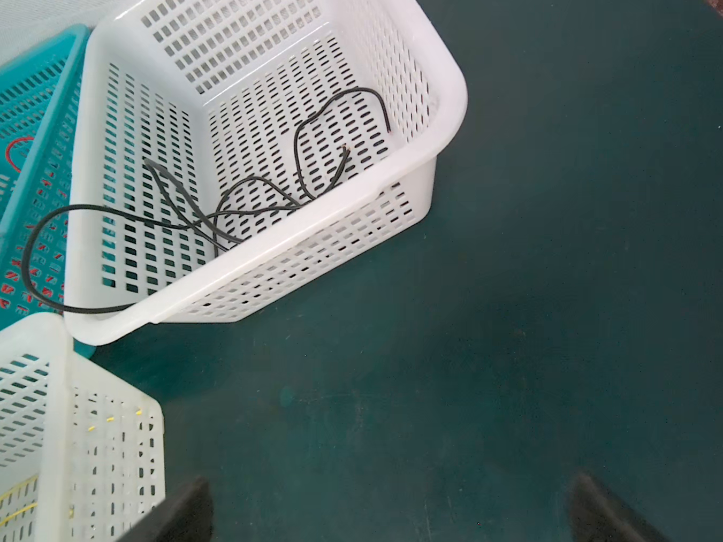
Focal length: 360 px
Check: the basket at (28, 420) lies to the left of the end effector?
yes
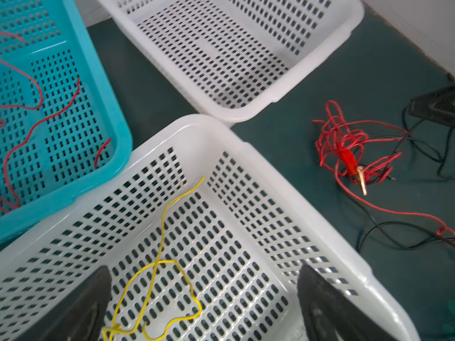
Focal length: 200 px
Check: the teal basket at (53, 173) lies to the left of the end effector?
yes
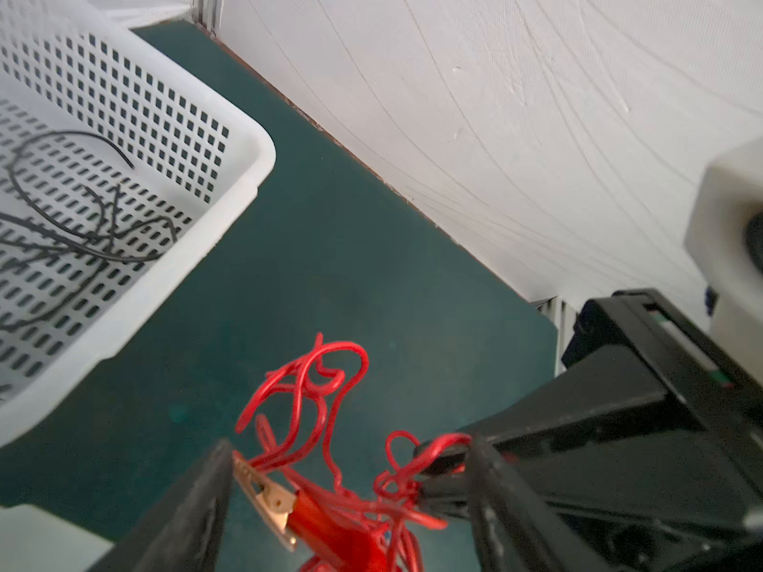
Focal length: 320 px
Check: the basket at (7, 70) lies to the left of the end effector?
yes
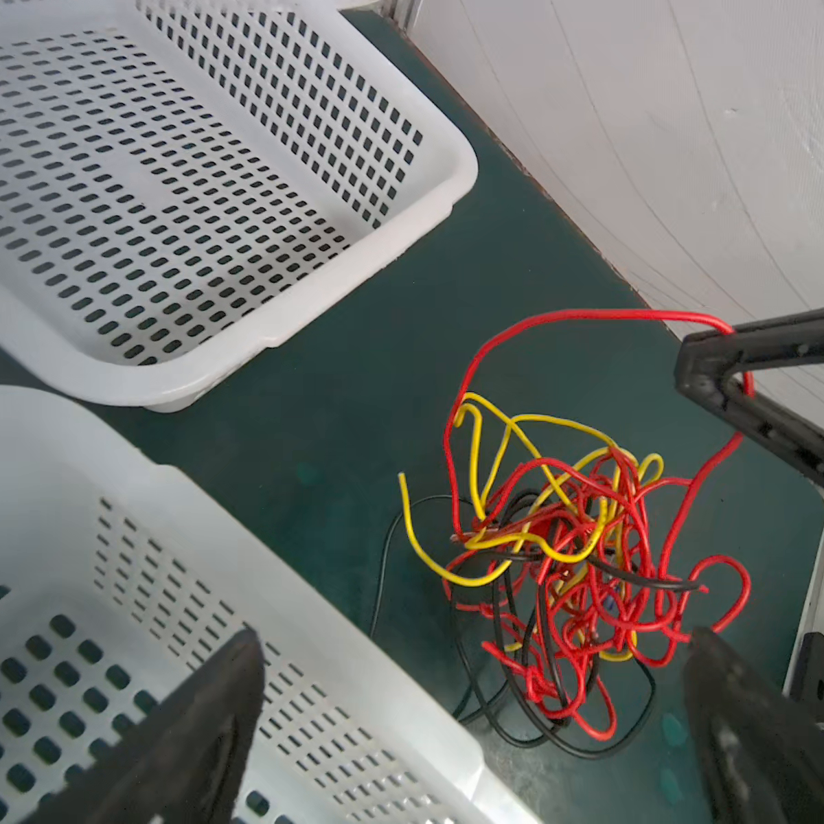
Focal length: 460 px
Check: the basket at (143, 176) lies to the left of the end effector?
yes
